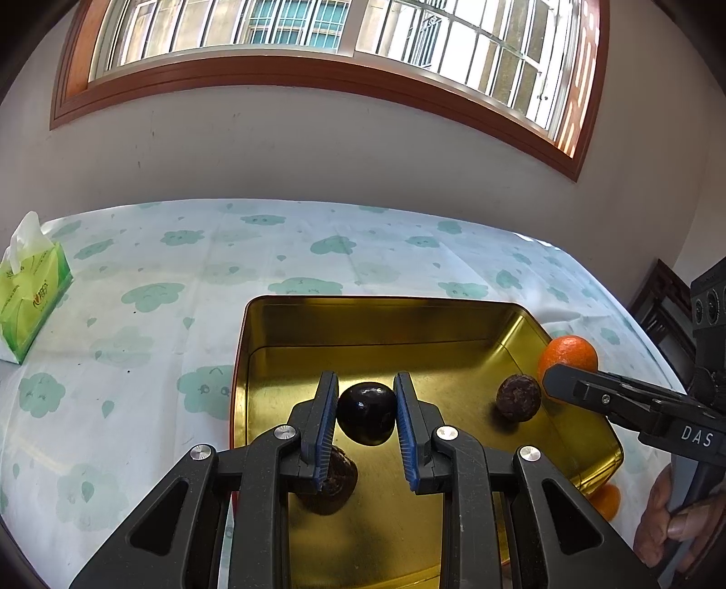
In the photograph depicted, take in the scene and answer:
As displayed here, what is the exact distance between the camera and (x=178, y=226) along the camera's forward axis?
31.8 centimetres

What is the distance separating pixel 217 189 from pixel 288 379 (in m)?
0.507

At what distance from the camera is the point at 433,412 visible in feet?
0.309

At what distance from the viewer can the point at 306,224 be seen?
0.391m

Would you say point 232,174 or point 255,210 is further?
point 232,174

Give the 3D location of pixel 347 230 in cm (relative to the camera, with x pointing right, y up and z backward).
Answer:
(-2.5, 11.2, -39.8)

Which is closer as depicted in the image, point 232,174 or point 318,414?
point 318,414

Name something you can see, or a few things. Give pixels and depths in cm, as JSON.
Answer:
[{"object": "dark plum", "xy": [366, 413], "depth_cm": 10.5}, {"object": "gold tin", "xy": [522, 317], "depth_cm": 22.9}]

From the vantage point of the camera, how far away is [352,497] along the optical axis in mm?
129

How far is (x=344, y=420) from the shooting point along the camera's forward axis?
0.358ft

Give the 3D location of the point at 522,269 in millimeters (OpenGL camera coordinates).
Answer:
(284, 67, -445)

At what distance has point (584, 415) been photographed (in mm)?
156

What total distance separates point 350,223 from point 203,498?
0.418 m

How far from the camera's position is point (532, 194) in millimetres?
667

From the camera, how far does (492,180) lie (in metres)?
0.623

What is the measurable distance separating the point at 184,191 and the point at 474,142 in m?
0.675

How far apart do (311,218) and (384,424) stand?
0.366 m

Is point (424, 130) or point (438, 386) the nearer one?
point (438, 386)
